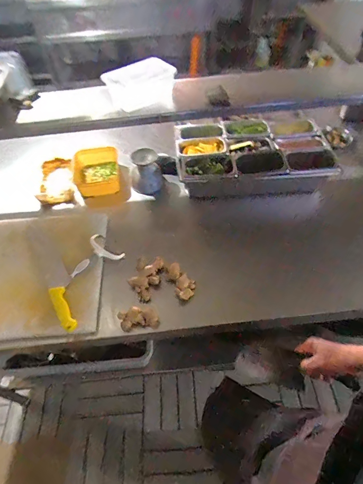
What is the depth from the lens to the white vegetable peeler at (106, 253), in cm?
89.9
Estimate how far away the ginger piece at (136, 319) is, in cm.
76.9
